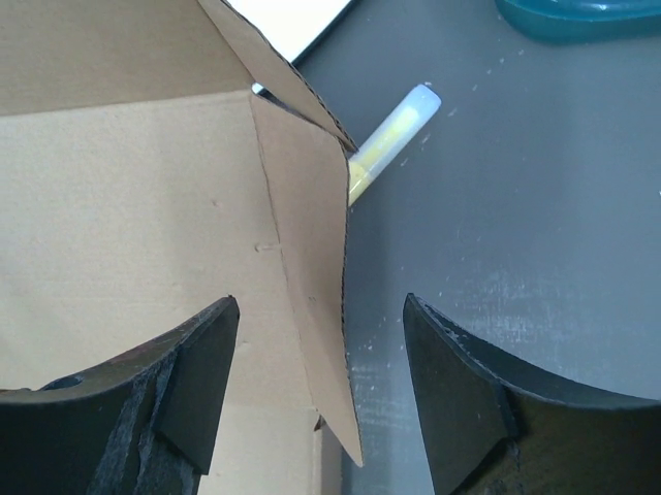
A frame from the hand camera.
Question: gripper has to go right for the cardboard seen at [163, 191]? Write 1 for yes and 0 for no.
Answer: 0

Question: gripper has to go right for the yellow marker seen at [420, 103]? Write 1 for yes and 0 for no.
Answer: 1

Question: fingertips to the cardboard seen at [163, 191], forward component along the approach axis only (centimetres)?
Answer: approx. 5.7 cm

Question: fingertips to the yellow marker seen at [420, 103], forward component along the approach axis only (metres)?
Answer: approx. 0.185 m

